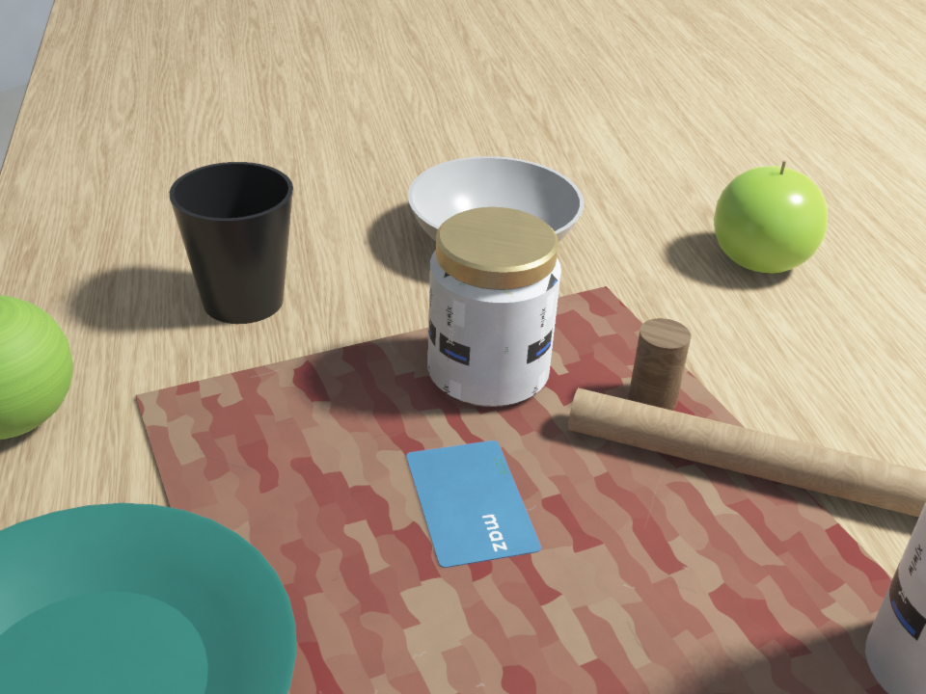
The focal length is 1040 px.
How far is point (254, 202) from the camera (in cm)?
69.6
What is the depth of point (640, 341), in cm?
60.8
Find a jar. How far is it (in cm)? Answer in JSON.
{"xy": [492, 306], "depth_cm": 57.4}
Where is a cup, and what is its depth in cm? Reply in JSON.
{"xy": [235, 247], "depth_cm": 64.1}
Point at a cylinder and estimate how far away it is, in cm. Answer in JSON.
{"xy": [660, 362], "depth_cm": 60.3}
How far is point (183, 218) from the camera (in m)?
0.64
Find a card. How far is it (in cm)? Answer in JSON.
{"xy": [472, 504], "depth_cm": 55.9}
